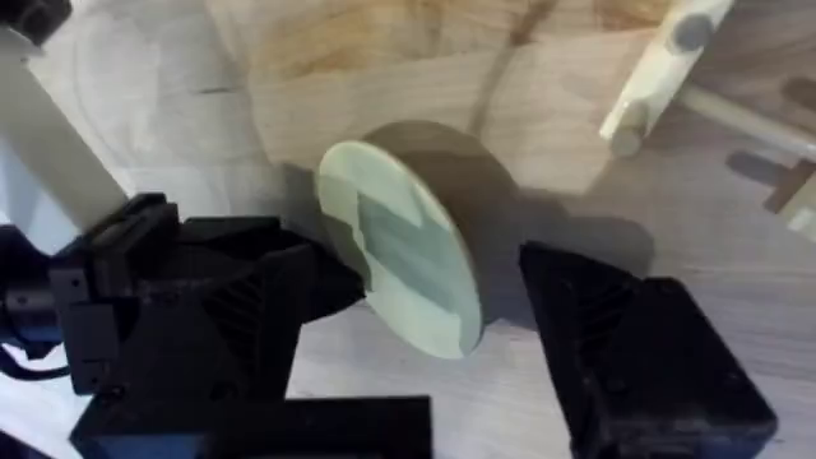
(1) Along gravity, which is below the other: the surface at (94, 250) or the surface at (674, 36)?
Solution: The surface at (674, 36) is lower.
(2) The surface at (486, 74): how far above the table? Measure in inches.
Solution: It's 0.0 in up.
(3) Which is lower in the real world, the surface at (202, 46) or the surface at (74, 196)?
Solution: It's the surface at (202, 46).
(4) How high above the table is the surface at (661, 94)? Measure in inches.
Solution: It's 0.7 in up.
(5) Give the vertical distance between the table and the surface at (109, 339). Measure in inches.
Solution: It's 4.5 in up.
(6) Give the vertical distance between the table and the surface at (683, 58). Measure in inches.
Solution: It's 0.7 in up.
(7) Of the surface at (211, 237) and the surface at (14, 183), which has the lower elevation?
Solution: It's the surface at (211, 237).
